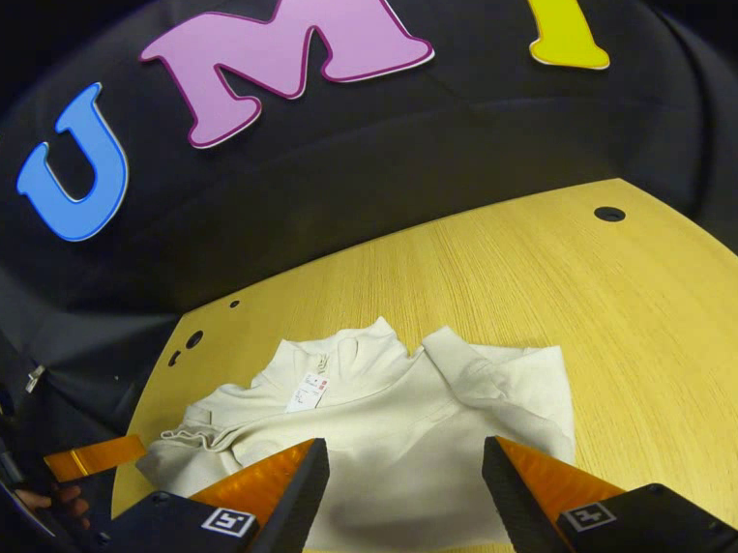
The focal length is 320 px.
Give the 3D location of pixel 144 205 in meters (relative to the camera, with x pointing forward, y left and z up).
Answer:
(0.413, 0.381, 0.151)

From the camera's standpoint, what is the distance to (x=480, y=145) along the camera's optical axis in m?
0.45

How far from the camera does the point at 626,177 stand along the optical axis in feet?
1.61

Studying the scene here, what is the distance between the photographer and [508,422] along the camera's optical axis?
20.6 centimetres

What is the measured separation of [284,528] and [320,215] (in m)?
0.52

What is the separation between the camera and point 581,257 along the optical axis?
0.37 metres

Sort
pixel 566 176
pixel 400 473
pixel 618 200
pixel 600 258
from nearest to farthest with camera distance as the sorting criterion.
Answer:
pixel 400 473, pixel 600 258, pixel 618 200, pixel 566 176

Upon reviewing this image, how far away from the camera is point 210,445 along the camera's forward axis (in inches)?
11.92

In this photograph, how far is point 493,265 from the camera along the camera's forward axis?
0.43m

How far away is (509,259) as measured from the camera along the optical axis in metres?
0.43

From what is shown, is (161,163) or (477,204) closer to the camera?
(161,163)

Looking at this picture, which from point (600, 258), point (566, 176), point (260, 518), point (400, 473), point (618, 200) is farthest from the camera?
point (566, 176)

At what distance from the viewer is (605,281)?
1.028 feet

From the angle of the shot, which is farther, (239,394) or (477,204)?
(477,204)

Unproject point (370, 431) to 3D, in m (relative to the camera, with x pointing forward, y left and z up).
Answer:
(0.254, 0.000, -0.162)

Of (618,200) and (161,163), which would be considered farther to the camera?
(618,200)

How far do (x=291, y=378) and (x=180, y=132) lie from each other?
1.429 ft

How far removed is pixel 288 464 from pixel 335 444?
0.591 ft

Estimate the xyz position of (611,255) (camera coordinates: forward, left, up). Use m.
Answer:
(0.344, -0.342, 0.047)

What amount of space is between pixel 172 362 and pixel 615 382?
0.78m

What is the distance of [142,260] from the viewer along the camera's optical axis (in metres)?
0.48

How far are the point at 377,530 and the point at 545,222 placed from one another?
0.54 metres

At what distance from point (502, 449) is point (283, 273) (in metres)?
0.63
